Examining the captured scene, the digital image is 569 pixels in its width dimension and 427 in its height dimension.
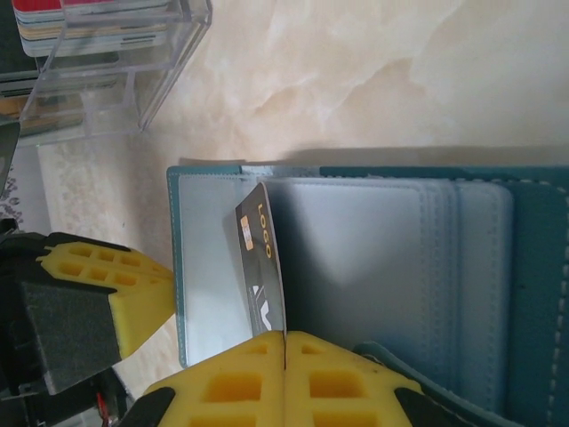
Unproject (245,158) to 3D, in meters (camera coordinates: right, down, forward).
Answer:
(-0.014, -0.022, 0.129)

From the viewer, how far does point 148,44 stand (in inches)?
6.21

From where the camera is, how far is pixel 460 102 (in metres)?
0.070

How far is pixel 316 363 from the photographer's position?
2.85 inches

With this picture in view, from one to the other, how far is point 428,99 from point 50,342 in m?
0.167

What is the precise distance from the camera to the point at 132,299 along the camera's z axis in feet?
0.510

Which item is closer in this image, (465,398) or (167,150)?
(465,398)

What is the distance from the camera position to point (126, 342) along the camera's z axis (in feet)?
0.519

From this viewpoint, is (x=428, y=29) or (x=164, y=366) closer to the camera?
(x=428, y=29)

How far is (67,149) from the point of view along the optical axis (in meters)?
0.385

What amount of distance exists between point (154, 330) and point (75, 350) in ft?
0.113

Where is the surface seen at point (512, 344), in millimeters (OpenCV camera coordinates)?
(44, 25, 67)

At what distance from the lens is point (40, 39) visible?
0.129 metres

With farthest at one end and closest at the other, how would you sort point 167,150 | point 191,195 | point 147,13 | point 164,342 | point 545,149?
point 164,342
point 167,150
point 191,195
point 147,13
point 545,149

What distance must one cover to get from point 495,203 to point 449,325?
2.8cm

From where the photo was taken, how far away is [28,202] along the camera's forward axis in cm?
62.0

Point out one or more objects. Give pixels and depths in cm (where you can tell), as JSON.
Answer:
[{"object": "dark card", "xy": [261, 267], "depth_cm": 11.3}, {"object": "clear box", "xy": [168, 54]}]

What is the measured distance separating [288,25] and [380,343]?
0.093m
